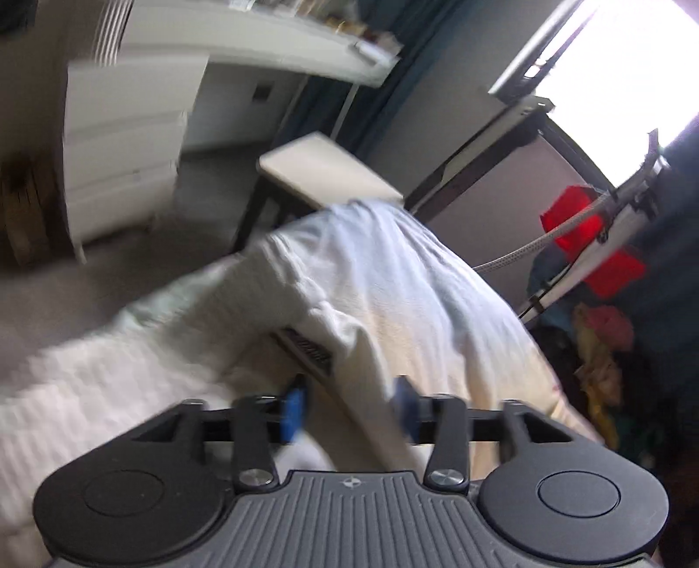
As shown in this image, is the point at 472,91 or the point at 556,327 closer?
the point at 556,327

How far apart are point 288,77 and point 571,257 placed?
4.482 feet

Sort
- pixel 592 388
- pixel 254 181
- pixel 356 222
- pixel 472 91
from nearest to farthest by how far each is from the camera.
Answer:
1. pixel 356 222
2. pixel 592 388
3. pixel 472 91
4. pixel 254 181

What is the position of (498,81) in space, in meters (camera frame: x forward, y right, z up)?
(1.017, 0.601, 0.931)

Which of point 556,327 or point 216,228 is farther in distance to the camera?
point 216,228

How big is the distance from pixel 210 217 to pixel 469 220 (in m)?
1.065

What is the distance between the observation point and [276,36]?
64.7cm

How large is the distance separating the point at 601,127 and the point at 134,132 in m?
1.633

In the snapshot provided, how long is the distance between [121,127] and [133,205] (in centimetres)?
27.8

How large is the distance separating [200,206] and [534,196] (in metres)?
1.332

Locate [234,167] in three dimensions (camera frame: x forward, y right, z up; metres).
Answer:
(1.360, -0.558, 0.648)

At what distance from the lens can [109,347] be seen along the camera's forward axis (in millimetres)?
176

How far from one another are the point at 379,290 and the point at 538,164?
1.194 meters

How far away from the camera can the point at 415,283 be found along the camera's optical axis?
304mm

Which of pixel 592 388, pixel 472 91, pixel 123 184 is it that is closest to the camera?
pixel 123 184

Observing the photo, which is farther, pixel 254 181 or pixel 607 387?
pixel 254 181

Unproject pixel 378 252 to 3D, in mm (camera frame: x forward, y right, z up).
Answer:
(309, 24, 51)

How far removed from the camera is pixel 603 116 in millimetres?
871

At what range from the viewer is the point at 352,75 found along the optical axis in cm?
98.6

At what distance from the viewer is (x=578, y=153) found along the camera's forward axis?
0.979 metres

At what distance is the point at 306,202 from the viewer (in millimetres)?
751

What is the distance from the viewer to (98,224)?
2.308ft

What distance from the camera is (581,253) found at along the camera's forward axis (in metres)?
0.688
